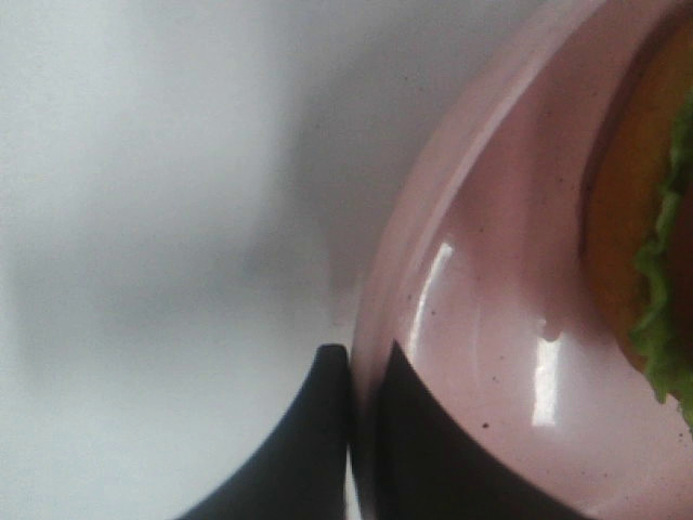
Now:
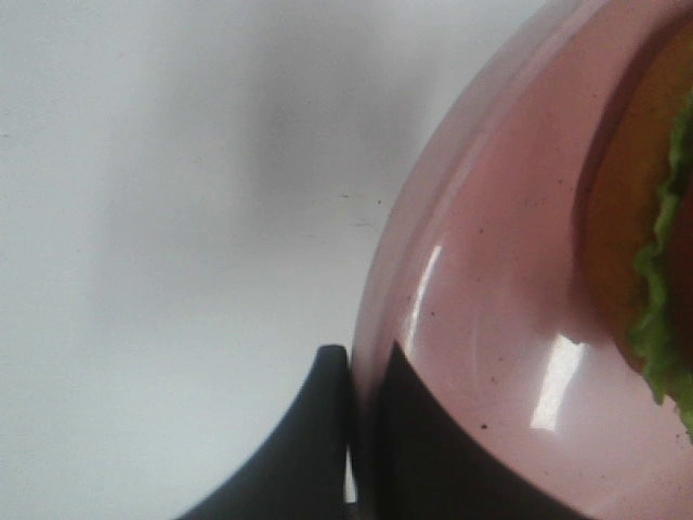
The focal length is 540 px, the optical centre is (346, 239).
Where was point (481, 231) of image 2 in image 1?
moved
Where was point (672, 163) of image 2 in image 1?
moved
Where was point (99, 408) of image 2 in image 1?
out of view
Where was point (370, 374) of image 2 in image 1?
on the gripper
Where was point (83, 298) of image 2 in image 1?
out of view
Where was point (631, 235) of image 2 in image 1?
moved
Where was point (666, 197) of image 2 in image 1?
moved
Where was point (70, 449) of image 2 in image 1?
out of view
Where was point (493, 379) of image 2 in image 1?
moved
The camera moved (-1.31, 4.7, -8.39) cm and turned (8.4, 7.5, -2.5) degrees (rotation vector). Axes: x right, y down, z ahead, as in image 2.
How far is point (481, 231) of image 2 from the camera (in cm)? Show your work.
Match in image 1: it moved, so can't triangulate
Depth ≈ 12.4 cm
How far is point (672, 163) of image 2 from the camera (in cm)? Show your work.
Match in image 1: it moved, so can't triangulate
Depth ≈ 11.9 cm
